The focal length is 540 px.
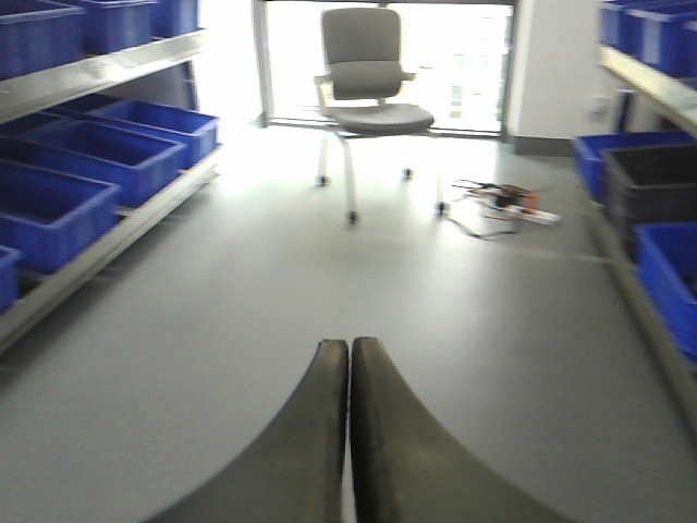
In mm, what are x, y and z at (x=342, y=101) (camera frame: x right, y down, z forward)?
(-14, -756, 2828)

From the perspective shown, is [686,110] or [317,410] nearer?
[317,410]

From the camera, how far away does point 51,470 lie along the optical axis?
1.254 metres

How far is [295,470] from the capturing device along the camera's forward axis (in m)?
0.069

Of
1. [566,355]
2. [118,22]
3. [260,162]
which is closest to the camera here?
[566,355]

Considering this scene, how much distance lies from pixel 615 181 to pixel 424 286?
2.386ft

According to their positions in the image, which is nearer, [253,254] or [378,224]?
[253,254]

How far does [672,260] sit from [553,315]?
404 millimetres

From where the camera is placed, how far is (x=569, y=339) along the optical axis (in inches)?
66.59

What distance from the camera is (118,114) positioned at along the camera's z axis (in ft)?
8.390

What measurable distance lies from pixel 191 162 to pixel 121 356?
3.645 feet

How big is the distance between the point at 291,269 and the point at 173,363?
2.102 feet

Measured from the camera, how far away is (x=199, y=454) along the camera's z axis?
1.293m

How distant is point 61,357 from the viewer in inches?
63.96

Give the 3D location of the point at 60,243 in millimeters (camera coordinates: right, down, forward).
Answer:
(-834, -7, 1596)

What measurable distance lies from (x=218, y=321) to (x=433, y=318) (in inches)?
28.24

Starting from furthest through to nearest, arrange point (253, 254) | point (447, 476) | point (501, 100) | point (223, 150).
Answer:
point (501, 100)
point (223, 150)
point (253, 254)
point (447, 476)

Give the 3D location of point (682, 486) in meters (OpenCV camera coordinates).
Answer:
(0.744, 0.531, 1.192)

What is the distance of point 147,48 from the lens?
2048 mm

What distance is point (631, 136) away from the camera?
2219 mm

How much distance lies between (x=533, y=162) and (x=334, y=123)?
55.07 inches

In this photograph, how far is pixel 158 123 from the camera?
8.762ft

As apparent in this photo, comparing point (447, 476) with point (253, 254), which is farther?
point (253, 254)
